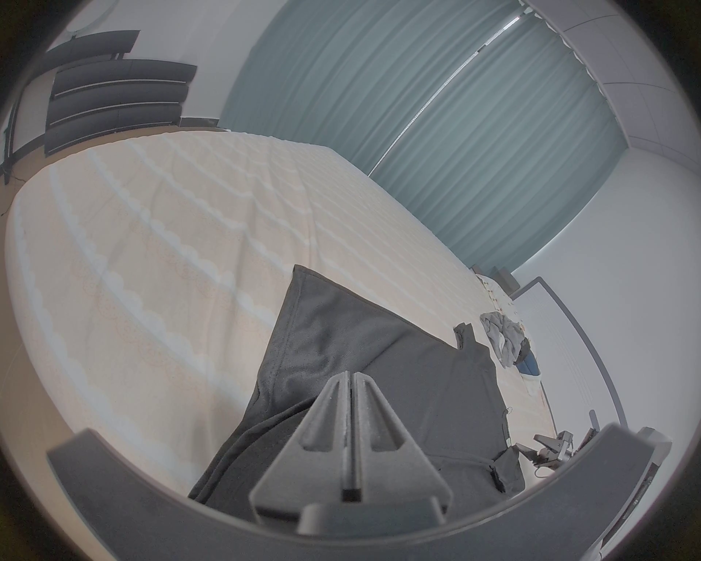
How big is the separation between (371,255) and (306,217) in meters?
0.158

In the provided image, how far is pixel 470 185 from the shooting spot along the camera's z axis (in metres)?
1.284

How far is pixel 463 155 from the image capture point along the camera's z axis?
1.169 metres

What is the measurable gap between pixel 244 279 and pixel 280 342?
8.0 cm

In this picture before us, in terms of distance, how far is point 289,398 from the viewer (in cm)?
13.8

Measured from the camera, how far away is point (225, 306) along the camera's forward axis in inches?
6.15

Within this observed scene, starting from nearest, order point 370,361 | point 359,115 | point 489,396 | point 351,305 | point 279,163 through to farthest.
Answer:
point 370,361 → point 351,305 → point 489,396 → point 279,163 → point 359,115

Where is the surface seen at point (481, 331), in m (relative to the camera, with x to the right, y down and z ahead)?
(0.486, 0.188, 0.594)

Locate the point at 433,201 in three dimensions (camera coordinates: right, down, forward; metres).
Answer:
(0.702, -0.656, 1.429)

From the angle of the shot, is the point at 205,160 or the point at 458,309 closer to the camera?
the point at 205,160

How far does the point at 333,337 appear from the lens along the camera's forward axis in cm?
20.7

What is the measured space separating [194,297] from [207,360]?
5.9 centimetres

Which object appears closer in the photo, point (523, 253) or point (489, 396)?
point (489, 396)

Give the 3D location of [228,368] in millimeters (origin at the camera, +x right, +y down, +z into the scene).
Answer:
(-99, 71, 129)

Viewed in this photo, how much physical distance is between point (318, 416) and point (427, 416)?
0.229m

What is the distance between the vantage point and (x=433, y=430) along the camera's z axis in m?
0.197

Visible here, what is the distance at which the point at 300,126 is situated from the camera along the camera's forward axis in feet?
4.347

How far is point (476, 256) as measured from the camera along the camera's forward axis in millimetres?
1606

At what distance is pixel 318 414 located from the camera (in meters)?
0.062

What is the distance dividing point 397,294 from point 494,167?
1619 mm

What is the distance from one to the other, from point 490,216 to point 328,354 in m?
1.843

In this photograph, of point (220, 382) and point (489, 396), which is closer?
point (220, 382)

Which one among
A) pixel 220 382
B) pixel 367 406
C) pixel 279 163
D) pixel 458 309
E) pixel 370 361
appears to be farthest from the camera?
pixel 458 309
